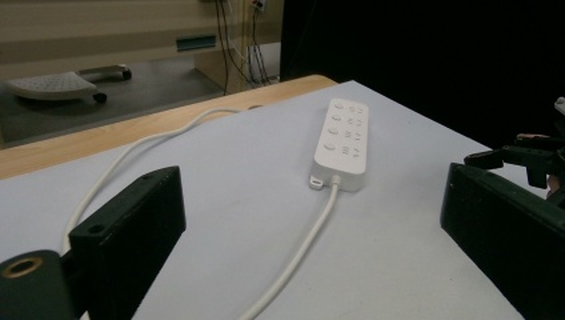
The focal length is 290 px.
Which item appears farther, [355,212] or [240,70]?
[240,70]

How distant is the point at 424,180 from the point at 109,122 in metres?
1.56

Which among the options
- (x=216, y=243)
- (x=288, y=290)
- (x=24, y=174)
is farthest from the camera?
(x=24, y=174)

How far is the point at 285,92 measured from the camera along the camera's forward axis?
618 millimetres

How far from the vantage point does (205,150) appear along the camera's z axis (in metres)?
0.41

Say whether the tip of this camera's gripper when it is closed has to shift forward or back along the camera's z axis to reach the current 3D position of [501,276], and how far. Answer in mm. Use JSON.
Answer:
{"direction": "back", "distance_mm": 39}

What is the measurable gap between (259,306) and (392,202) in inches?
8.36

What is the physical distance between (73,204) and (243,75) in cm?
148.3

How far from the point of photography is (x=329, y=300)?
0.849ft

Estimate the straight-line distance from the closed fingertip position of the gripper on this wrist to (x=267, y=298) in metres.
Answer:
0.18

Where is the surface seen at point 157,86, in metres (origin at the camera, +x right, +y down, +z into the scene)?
(-0.805, -0.478, 1.856)

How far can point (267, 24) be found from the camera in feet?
5.25

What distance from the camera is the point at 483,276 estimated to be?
0.29 meters

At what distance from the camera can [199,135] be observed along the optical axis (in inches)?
17.05

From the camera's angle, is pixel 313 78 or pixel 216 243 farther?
pixel 313 78

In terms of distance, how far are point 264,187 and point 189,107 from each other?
0.26 meters

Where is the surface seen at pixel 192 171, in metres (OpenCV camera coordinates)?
(-0.116, 0.014, 0.372)

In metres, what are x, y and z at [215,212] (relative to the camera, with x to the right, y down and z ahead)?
(-0.076, 0.058, 0.323)

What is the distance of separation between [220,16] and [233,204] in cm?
135.9

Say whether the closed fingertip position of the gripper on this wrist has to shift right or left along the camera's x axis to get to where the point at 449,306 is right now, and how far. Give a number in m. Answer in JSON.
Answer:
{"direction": "right", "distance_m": 0.145}

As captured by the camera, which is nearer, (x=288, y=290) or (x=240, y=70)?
(x=288, y=290)

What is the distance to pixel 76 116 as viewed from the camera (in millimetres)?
1499

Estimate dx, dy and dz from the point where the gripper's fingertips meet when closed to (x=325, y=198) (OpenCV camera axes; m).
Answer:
(0.044, 0.039, 0.245)

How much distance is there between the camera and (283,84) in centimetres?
64.9

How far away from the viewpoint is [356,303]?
0.851ft

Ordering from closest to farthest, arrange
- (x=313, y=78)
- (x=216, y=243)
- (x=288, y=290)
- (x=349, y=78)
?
(x=288, y=290) → (x=216, y=243) → (x=313, y=78) → (x=349, y=78)

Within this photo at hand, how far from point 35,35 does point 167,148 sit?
3.674ft
